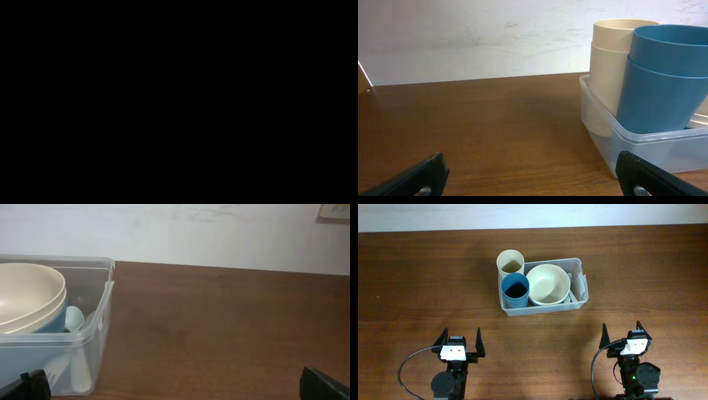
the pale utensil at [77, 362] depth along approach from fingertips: 123 mm
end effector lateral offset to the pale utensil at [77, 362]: 91 mm left
